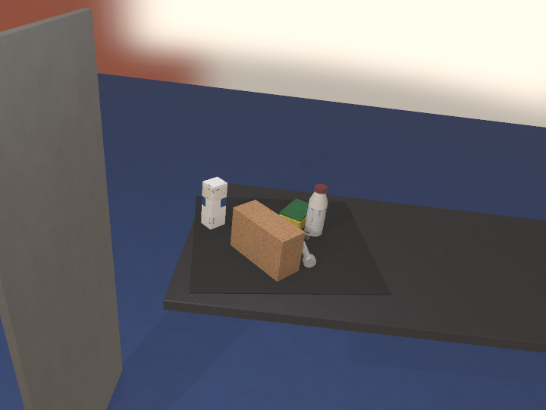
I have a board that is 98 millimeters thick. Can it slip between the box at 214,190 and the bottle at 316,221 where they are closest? yes
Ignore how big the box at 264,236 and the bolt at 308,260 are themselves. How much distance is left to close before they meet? 16 millimeters
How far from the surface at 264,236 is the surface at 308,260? 128 millimeters
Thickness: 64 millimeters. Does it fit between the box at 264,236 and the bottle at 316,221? yes
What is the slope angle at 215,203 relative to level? 90 deg
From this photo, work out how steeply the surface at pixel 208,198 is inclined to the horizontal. 90 deg
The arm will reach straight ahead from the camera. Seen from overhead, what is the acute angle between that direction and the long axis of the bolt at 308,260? 15 deg
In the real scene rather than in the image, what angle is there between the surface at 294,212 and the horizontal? 0 deg
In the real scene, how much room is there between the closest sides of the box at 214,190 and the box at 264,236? 80 millimeters
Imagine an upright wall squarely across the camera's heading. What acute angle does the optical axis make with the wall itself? 60 deg
